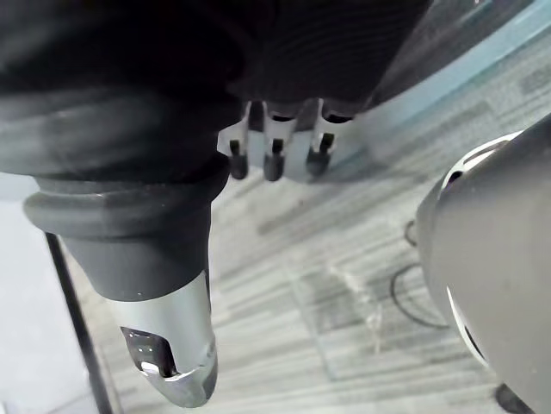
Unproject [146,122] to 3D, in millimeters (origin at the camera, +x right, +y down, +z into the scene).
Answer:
(-37, -29, 81)

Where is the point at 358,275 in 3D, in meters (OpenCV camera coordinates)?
(0.224, 0.147, 0.650)

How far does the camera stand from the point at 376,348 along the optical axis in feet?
2.087

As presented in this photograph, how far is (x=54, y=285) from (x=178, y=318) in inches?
53.70

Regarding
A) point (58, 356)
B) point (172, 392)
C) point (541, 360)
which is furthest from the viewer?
point (58, 356)

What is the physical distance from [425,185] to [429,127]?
123mm

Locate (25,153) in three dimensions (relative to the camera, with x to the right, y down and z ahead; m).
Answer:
(-0.065, -0.017, 0.070)

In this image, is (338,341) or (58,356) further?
(58,356)

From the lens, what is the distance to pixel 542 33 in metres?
0.455

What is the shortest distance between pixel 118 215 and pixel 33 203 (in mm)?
23

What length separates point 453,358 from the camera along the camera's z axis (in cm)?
55.7

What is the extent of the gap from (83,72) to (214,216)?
0.820m

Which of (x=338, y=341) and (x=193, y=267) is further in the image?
(x=338, y=341)

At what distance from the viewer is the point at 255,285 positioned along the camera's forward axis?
806 millimetres

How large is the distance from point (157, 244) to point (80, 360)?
136.9 cm

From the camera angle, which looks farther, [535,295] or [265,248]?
[265,248]

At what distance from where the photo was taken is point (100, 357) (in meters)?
1.134

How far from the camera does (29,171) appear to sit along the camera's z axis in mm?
64

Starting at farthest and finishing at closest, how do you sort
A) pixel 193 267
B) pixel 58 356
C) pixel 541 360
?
pixel 58 356 > pixel 541 360 > pixel 193 267

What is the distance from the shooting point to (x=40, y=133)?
0.077 m

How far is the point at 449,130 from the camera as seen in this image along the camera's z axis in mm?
542

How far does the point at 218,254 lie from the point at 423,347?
0.614 metres

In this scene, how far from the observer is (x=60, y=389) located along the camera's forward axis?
98.6 cm
